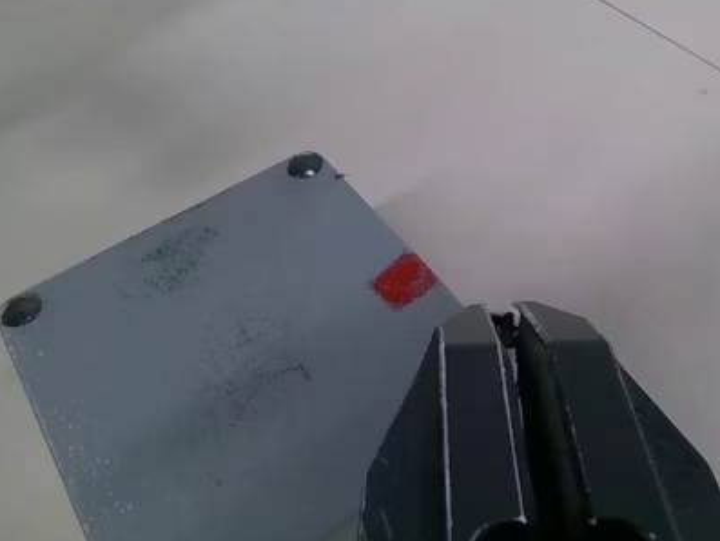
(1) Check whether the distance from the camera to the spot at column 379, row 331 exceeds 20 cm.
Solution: No
